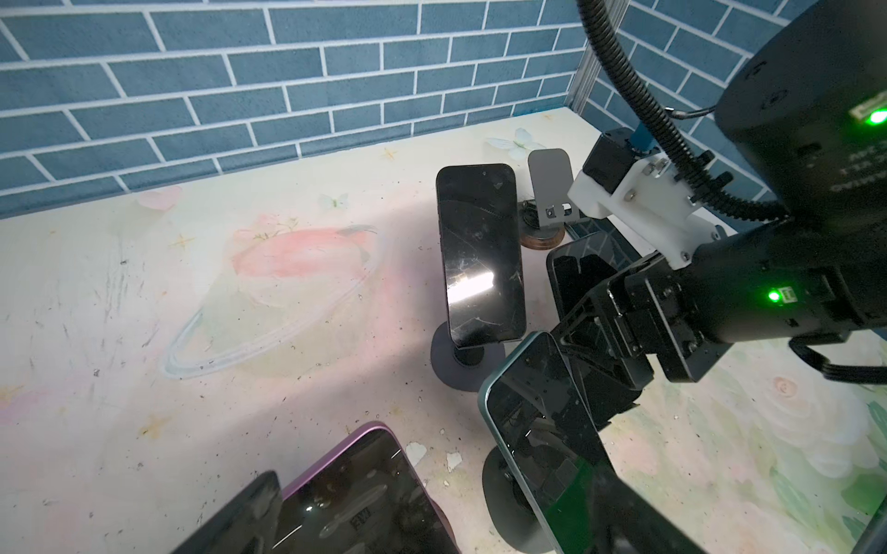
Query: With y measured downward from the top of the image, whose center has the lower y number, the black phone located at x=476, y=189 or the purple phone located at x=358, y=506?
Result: the black phone
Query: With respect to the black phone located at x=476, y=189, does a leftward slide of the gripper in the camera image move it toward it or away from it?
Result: away from it
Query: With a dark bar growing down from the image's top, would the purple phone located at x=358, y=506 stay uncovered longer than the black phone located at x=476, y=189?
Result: yes
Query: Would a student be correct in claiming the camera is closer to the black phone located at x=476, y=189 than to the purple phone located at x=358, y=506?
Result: no
